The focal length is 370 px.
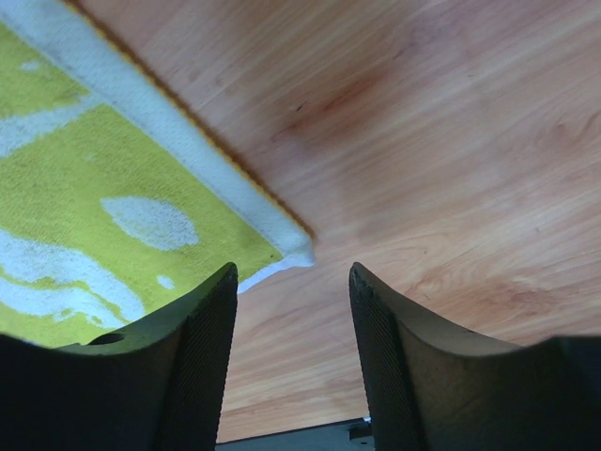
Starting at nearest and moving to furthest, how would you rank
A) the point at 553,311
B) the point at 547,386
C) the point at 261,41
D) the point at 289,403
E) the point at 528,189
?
the point at 547,386 < the point at 261,41 < the point at 528,189 < the point at 553,311 < the point at 289,403

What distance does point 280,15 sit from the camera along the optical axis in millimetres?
97

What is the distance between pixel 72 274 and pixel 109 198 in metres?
0.056

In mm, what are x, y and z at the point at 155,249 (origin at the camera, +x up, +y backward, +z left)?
(-11, -161, 63)

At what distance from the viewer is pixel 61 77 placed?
109mm

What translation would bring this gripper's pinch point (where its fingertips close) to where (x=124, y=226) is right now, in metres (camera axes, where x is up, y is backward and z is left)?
(0.019, -0.002, 0.071)

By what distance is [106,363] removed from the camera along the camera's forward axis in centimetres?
4.6

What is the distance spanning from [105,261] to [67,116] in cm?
7.3

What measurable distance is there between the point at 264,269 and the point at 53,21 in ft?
0.384

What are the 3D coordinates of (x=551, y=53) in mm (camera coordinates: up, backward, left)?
(47, -99, -71)

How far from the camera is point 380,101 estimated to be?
0.112m

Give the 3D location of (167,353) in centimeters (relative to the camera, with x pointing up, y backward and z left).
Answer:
(-2.4, -6.7, 2.4)

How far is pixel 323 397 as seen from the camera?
28.5 centimetres

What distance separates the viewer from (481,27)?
96 millimetres

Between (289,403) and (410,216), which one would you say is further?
(289,403)

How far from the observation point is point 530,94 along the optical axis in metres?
0.108

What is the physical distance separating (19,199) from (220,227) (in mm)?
77

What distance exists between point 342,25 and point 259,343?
186mm

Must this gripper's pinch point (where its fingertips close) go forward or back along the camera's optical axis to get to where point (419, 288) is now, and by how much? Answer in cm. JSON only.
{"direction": "forward", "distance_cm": 3.0}

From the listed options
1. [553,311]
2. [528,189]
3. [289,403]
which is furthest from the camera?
[289,403]

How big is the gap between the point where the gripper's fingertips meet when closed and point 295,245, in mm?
14

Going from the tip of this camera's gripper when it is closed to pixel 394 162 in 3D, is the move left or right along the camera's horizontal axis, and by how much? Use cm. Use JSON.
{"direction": "right", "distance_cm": 3.6}

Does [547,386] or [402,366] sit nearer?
[547,386]

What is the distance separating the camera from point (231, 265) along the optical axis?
0.479ft

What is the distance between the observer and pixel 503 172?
0.128m

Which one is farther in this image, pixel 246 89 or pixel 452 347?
pixel 246 89

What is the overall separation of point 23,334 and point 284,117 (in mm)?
195
